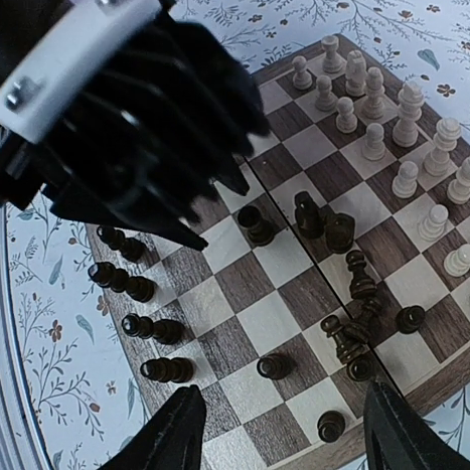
Please tell me the depth of the board at (248, 301) as seen from the camera. Roughly is fine.
=> 0.21 m.
What is the lateral distance, with direction, from the gripper tips to the dark pawn at (259, 228)? Roughly is fine.
=> Left by 0.01 m.
how far forward along the approach axis is the dark pawn at (259, 228) relative to the finger tips
Roughly is fine.
=> 0.12 m.
With respect to the gripper, is the board at (248, 301) located on the left or on the right?
=> Left.
